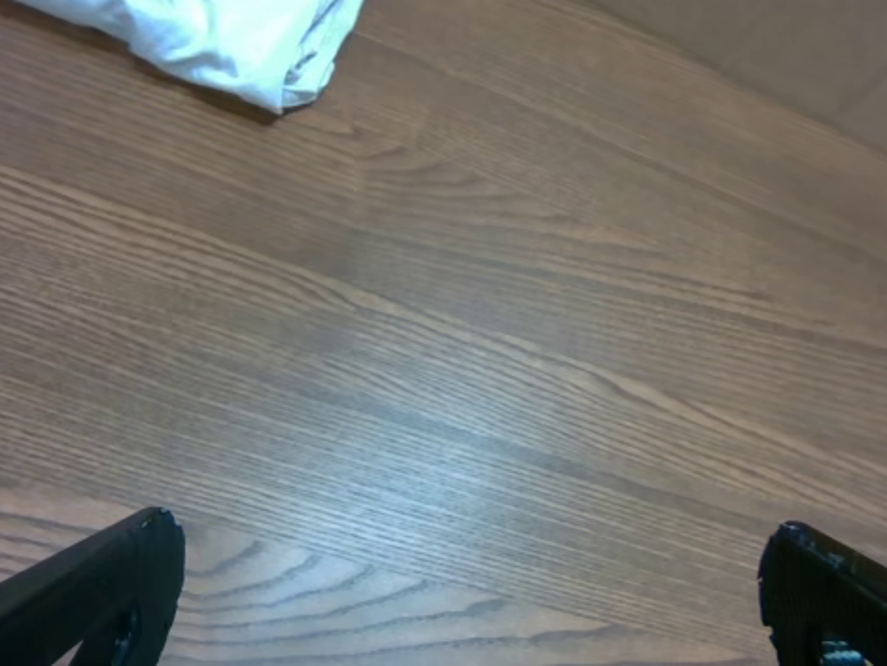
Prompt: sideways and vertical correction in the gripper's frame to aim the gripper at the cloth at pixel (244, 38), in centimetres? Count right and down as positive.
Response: (-14.6, -6.6)

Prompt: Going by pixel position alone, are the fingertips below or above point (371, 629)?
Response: above

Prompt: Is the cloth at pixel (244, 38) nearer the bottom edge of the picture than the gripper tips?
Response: no

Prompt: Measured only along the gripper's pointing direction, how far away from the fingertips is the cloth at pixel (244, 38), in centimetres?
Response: 35.3

